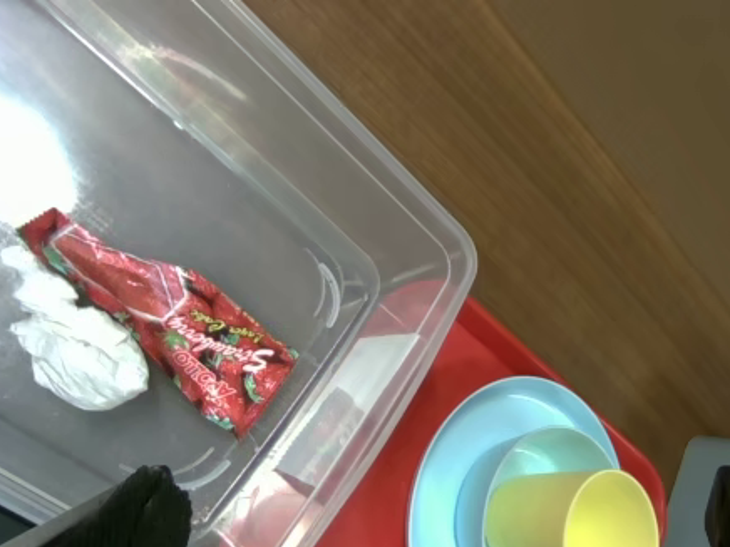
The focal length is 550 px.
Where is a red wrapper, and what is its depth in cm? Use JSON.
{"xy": [225, 362], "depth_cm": 27.5}
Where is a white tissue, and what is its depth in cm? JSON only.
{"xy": [87, 360], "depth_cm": 22.7}
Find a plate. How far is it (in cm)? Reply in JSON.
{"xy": [523, 403], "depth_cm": 38.6}
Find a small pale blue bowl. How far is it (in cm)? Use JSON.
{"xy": [556, 449], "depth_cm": 35.8}
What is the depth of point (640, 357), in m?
0.48
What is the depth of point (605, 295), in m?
0.47
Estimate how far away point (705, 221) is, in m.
0.52
